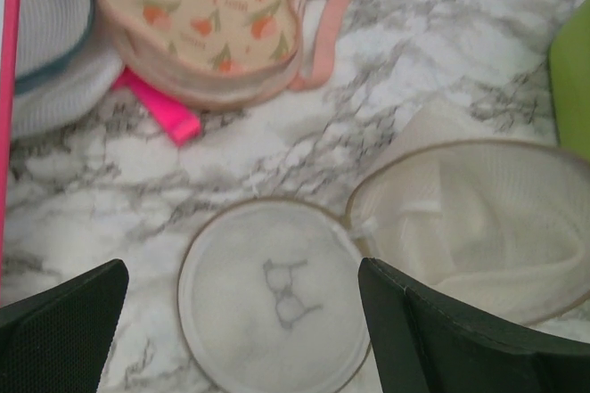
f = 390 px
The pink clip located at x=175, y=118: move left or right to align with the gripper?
right
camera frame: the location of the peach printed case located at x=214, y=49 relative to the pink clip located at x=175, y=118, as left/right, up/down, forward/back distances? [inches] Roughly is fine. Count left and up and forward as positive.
-1, +2, +0
